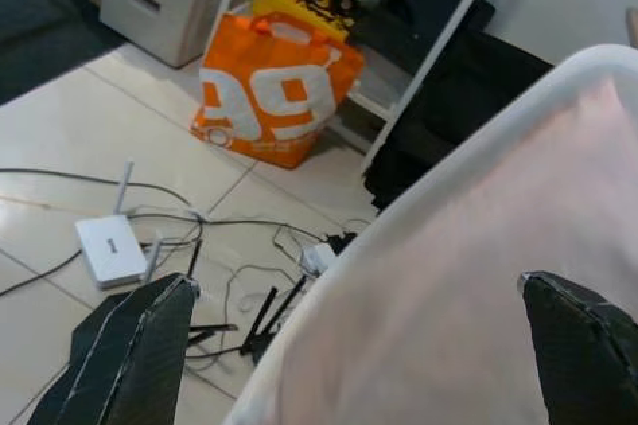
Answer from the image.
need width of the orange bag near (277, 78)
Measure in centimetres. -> 32.9cm
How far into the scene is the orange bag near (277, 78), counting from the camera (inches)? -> 50.1in
